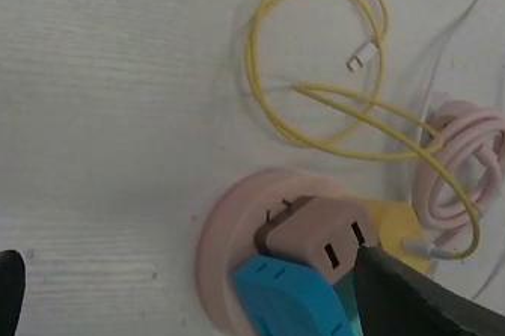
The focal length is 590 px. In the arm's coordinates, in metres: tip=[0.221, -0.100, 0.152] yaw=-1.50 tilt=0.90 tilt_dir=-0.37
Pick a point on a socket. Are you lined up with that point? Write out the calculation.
Socket: pixel (235, 243)
Where the gripper would land if lowered vertically: (53, 193)
Error right in the image ≈ 0.083 m
Error up in the image ≈ -0.026 m
Image right, in the arm's axes = (cos(yaw), sin(yaw)) = (cos(-1.50), sin(-1.50)) = (0.071, -0.997)
Image up, in the arm's axes = (-sin(yaw), cos(yaw)) = (0.997, 0.071)
Move = error right × image right + error up × image up = 0.083 × (0.071, -0.997) + (-0.026) × (0.997, 0.071) = (-0.020, -0.085) m
New position = tip + move = (0.221, -0.100) + (-0.020, -0.085) = (0.201, -0.185) m
Length of the move = √((-0.020)² + (-0.085)²) = 0.087 m
Lined up (within 0.02 m)? 0.087 ≥ 0.02, so no
